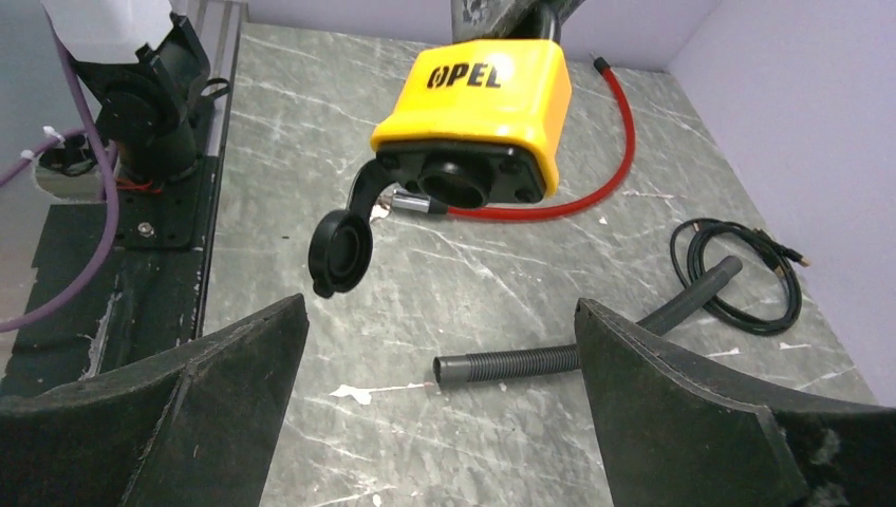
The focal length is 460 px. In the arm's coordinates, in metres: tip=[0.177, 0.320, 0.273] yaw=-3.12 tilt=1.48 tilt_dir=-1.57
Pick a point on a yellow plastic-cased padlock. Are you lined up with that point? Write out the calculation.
Yellow plastic-cased padlock: pixel (486, 92)
Spot straight below the gripper: (369, 461)
Offset right in the picture ≈ -0.002 m
Offset up in the picture ≈ 0.025 m
Picture right, in the arm's axes = (cos(yaw), sin(yaw)) = (cos(-3.12), sin(-3.12)) = (-1.000, -0.022)
Picture up, in the arm's axes = (-sin(yaw), cos(yaw)) = (0.022, -1.000)
Move = offset right * picture right + offset up * picture up = -0.002 * (-1.000, -0.022) + 0.025 * (0.022, -1.000) = (0.003, -0.025) m
New position = tip + move = (0.177, 0.320) + (0.003, -0.025) = (0.180, 0.295) m
Length of the move = sqrt(0.003^2 + (-0.025)^2) = 0.025 m
Lined up (within 0.02 m)? 0.025 >= 0.02, so no
